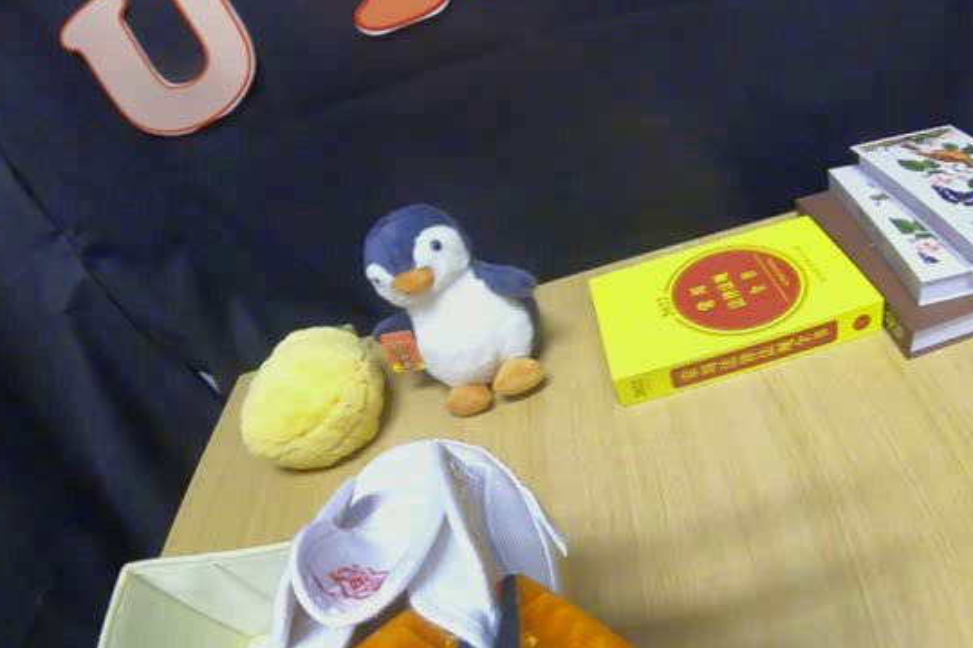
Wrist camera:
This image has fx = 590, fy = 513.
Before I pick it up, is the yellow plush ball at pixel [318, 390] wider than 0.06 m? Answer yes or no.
yes

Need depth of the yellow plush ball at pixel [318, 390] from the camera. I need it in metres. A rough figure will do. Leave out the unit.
0.55

